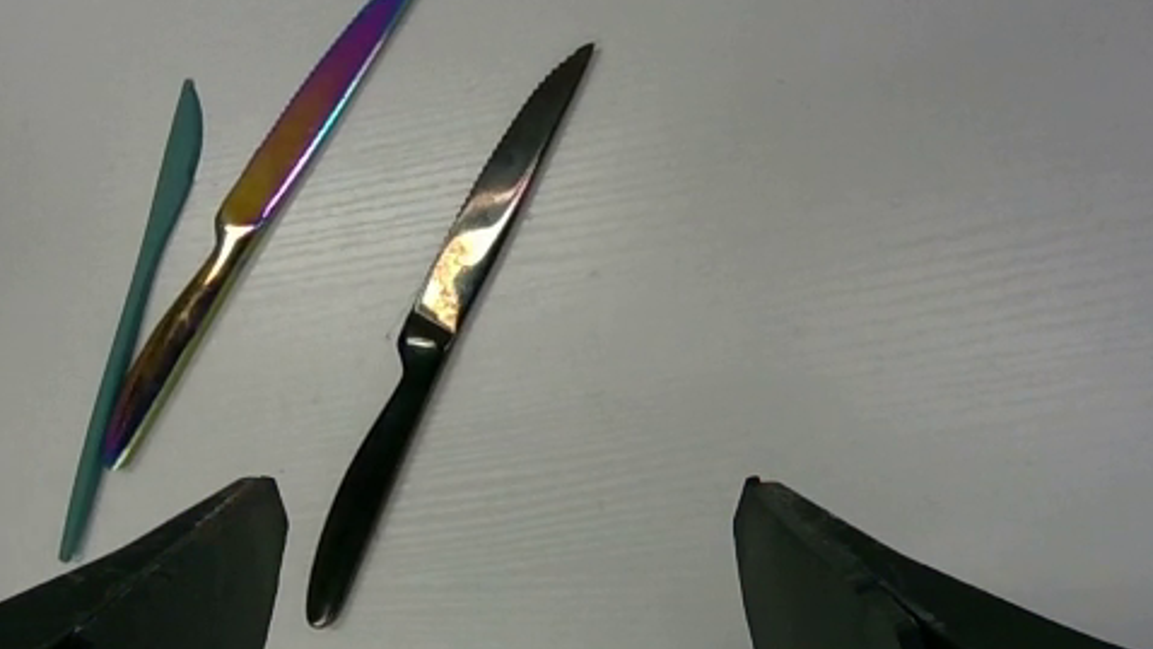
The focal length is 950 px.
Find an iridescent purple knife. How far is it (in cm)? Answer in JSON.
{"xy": [309, 117], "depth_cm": 33.7}
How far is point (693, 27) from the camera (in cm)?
29.8
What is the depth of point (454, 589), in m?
0.32
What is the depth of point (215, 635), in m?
0.12
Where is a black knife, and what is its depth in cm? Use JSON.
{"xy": [471, 249], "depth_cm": 31.7}
